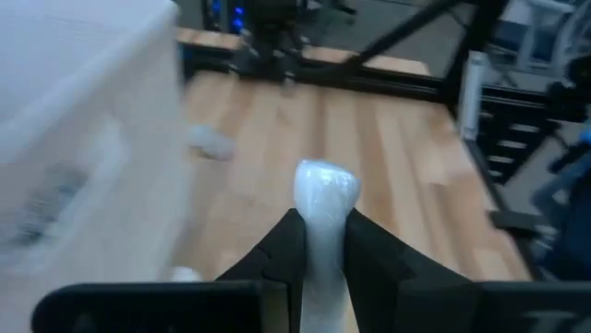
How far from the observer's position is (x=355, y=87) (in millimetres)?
606

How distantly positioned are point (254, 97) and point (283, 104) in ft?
0.173

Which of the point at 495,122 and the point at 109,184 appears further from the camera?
the point at 495,122

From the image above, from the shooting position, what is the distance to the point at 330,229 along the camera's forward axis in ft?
0.310

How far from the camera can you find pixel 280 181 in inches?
15.61

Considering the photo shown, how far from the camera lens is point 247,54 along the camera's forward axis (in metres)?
0.557

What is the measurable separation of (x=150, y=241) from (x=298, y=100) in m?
0.381

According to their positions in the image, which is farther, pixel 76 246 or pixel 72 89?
pixel 76 246

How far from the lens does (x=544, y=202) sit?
101.1 cm

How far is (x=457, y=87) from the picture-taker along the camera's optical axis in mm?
583

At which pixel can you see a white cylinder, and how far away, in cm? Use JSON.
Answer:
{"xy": [325, 189], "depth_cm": 9.5}

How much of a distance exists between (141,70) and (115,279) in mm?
132

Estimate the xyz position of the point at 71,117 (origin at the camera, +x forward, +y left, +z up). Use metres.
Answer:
(0.118, 0.091, 0.021)

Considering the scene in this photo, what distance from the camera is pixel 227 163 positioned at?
0.408m

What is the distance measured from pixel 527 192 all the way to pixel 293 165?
3.460 feet

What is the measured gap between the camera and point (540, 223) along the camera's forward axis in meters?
0.390

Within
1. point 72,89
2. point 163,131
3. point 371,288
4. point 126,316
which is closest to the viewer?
point 126,316

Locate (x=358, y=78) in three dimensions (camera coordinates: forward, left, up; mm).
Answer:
(615, -125, 187)
